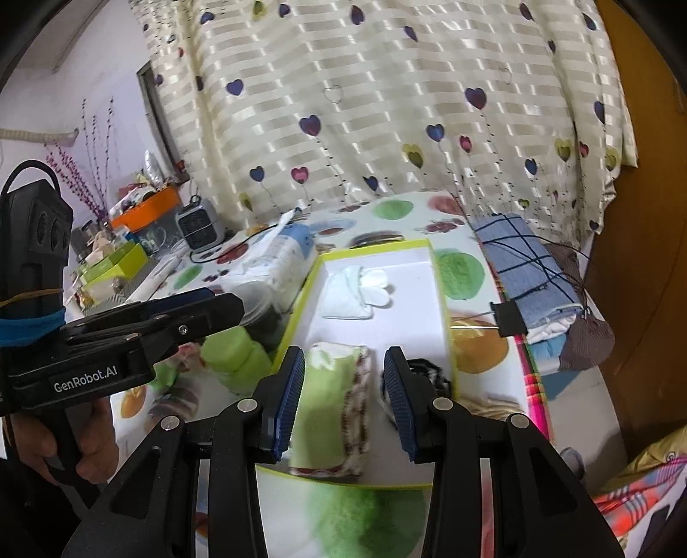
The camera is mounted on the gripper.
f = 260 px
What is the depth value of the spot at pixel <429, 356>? It's roughly 22.6 cm from the lens.
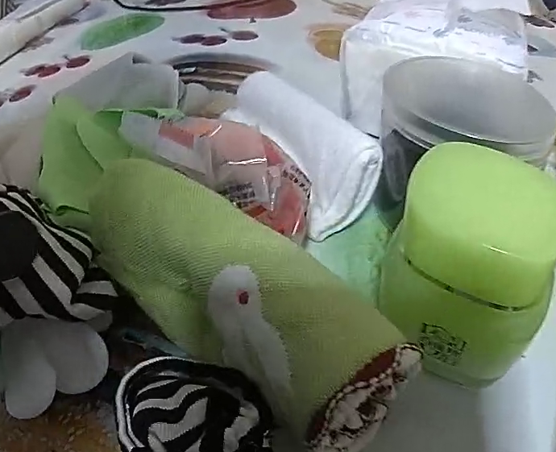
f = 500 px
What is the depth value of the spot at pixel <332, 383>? It's roughly 10.3 cm from the lens.
